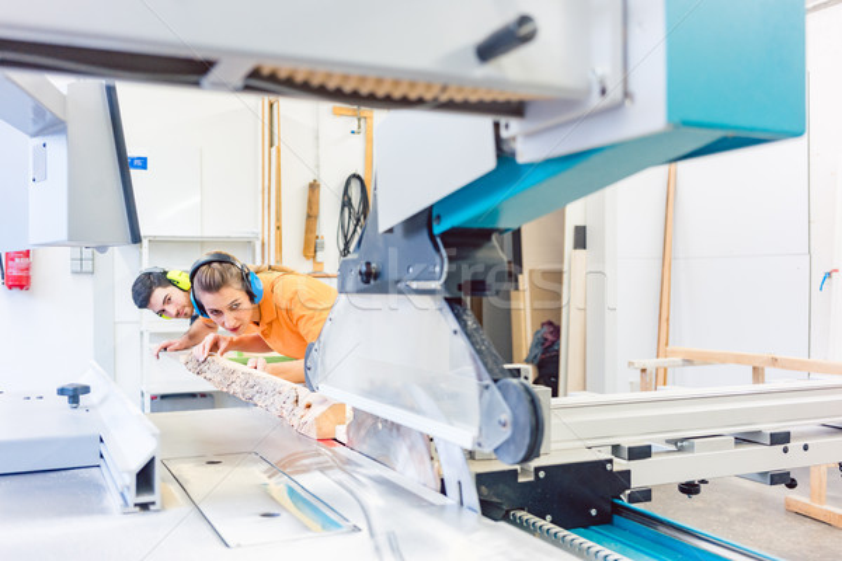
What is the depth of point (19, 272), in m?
4.504
